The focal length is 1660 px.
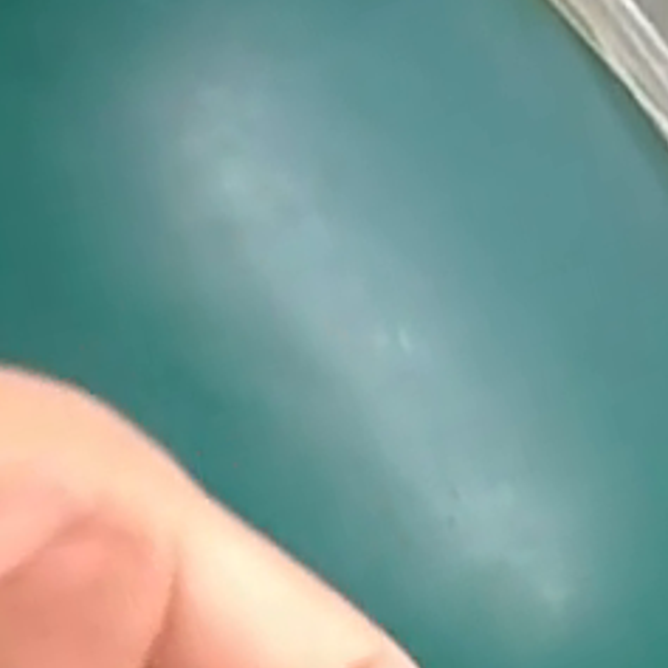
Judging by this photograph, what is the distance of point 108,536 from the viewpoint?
0.167m

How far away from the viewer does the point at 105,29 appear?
433 mm

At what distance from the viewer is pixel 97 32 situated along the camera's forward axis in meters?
0.434

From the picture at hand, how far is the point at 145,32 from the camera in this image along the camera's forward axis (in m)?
0.431

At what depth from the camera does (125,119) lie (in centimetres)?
45.3

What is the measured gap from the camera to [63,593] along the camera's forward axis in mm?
168

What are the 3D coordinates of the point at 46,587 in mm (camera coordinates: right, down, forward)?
(-29, 26, 168)

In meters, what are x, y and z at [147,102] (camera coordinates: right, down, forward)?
(-0.048, -0.060, 0.449)

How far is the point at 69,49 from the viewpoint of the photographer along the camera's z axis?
0.440 metres

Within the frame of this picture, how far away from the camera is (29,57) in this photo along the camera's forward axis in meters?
0.443

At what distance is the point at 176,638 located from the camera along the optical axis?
0.569 ft

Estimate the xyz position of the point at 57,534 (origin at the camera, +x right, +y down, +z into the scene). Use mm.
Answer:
(-27, 20, 166)
